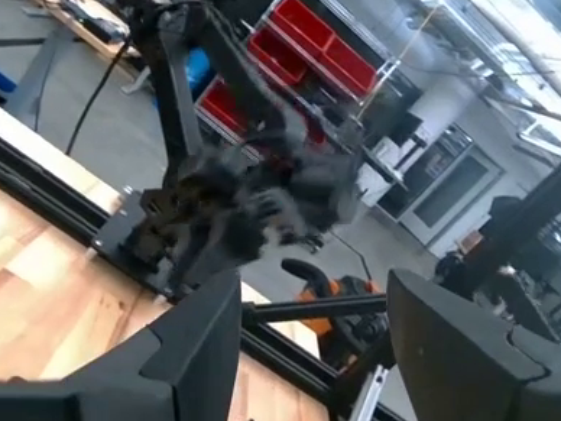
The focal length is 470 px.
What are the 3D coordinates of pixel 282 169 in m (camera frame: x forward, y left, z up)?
(0.521, -0.002, 0.045)

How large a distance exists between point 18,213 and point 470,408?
1.969 ft

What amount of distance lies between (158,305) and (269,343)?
7.36 inches

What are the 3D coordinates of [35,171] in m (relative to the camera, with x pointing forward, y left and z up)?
(0.615, 0.326, 0.052)

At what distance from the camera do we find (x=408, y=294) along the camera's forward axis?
9.0 cm

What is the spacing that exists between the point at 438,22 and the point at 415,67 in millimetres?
453

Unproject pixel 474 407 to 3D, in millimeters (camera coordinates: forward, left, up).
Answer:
(69, -29, -29)

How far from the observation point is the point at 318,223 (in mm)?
502

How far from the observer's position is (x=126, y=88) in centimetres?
409.3

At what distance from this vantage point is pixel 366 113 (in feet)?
14.20

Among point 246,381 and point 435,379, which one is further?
point 246,381

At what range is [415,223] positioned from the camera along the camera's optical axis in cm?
488.0

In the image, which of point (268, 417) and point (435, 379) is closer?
point (435, 379)

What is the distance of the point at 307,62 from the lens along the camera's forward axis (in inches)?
165.42

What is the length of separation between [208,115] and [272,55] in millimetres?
789

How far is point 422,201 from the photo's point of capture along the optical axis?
4842mm

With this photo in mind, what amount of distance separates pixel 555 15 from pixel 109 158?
11.784 ft

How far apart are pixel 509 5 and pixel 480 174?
1593mm

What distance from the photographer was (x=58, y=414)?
3.4 cm

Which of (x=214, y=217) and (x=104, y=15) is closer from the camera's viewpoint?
(x=214, y=217)

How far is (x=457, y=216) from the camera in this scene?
15.820 ft

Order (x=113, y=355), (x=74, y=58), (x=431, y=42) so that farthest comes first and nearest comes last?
(x=431, y=42) → (x=74, y=58) → (x=113, y=355)

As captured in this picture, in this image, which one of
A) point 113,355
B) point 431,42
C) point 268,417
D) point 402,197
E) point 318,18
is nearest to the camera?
point 113,355
